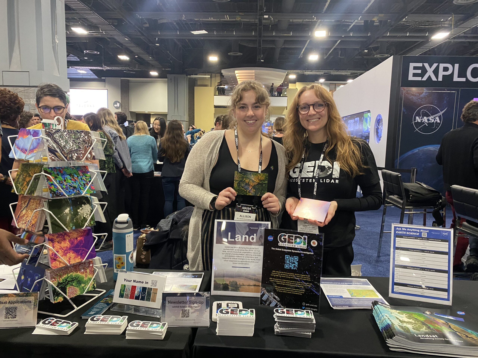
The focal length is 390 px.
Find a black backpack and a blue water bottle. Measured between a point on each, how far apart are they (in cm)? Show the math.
Black backpack: at (421, 193), depth ≈ 359.4 cm
Blue water bottle: at (122, 245), depth ≈ 149.2 cm
Difference in the image plane ≈ 211.6 cm
Depth difference = 359.4 - 149.2 = 210.2 cm
Distance = √(difference in the image plane² + depth difference²) = √(211.6² + 210.2²) = 298.3 cm
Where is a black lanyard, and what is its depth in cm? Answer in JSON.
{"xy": [316, 171], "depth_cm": 172.6}
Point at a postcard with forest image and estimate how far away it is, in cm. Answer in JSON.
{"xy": [250, 183], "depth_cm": 159.2}
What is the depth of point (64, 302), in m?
1.361
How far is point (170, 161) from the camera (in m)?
4.398
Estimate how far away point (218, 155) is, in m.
1.793
